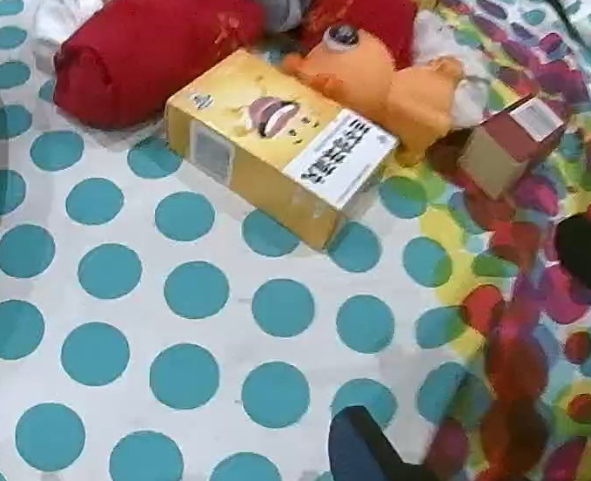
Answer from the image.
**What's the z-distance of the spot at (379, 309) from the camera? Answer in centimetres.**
20.8 cm.

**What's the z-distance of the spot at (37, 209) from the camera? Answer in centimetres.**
20.0 cm.

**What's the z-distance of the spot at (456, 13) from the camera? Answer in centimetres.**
35.1 cm.

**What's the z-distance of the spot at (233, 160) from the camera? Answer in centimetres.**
21.0 cm.

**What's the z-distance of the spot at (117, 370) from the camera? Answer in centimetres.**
17.3 cm.

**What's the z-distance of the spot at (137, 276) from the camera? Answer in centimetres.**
19.4 cm.

